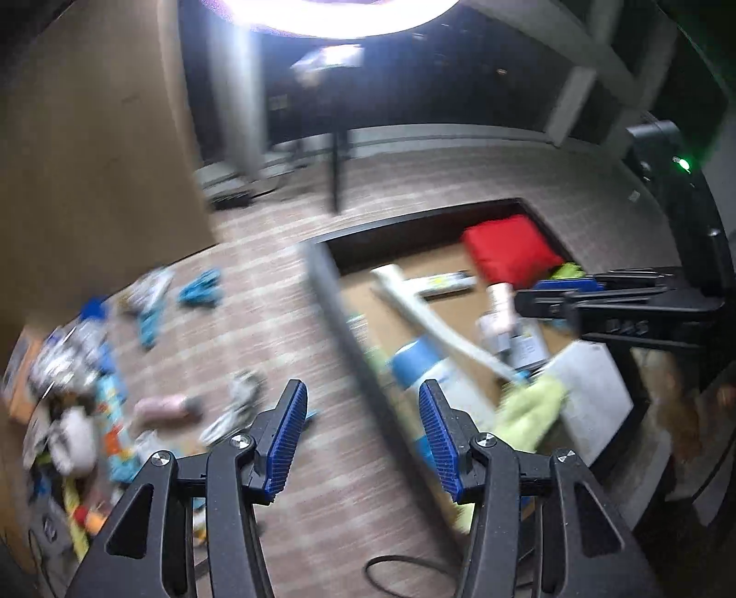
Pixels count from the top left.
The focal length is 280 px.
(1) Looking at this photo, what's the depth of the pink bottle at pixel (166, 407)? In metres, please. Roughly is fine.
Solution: Roughly 0.20 m.
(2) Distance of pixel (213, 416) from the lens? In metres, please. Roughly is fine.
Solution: Roughly 0.22 m.
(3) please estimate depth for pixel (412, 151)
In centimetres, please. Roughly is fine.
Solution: Roughly 45 cm.
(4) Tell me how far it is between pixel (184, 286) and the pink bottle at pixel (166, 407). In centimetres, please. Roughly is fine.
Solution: Roughly 14 cm.
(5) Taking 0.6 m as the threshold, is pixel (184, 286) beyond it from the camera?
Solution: Nope.
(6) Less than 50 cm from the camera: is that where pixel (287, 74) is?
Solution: Yep.
